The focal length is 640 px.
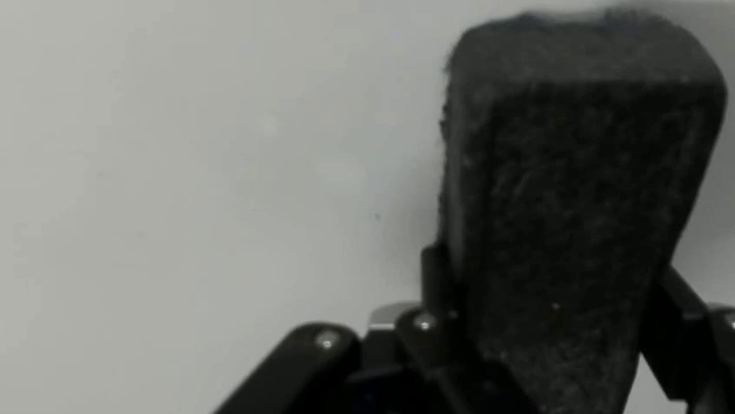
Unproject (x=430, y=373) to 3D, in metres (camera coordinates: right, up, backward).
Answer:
(0.010, -0.027, -0.102)

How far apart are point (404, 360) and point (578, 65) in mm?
66

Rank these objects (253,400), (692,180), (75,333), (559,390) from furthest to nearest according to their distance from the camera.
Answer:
1. (75,333)
2. (559,390)
3. (692,180)
4. (253,400)

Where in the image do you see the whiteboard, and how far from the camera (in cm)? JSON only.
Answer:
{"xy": [122, 163], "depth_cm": 17.2}

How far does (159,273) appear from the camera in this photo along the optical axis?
0.194 metres

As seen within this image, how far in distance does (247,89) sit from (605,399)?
0.397 ft

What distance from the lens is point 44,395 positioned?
0.724ft

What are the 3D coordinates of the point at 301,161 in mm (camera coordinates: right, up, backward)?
(-18, 12, -175)

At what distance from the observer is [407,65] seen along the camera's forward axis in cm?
15.9

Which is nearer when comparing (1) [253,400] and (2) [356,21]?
(1) [253,400]

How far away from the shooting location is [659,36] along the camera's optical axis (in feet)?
0.437

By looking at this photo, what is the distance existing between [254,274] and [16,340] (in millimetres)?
76

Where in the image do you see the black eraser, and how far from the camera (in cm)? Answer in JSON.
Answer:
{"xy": [572, 216], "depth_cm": 13.3}

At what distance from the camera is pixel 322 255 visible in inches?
7.62

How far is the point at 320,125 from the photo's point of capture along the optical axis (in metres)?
0.168

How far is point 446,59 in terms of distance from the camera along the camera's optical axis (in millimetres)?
158

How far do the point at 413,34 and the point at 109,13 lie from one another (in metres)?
0.069

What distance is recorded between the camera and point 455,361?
4.12 inches

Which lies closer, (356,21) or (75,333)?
(356,21)
